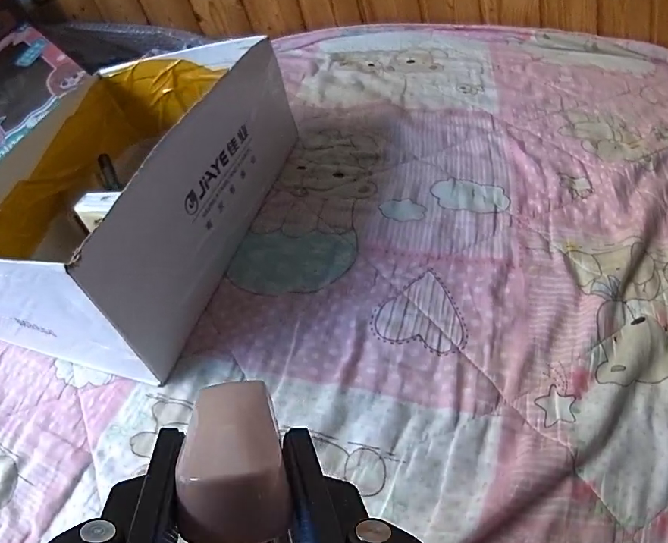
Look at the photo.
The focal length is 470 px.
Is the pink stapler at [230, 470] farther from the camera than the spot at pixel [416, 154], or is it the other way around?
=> My answer is the spot at pixel [416, 154].
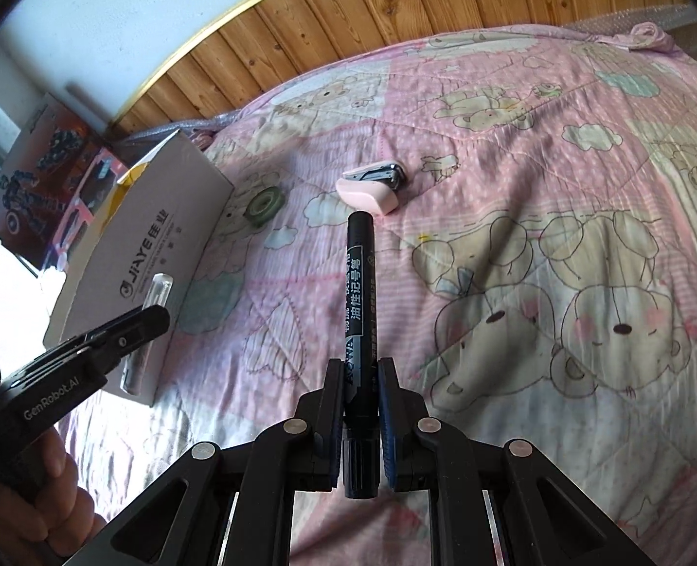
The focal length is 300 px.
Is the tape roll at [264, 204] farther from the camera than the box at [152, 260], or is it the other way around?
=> My answer is the tape roll.
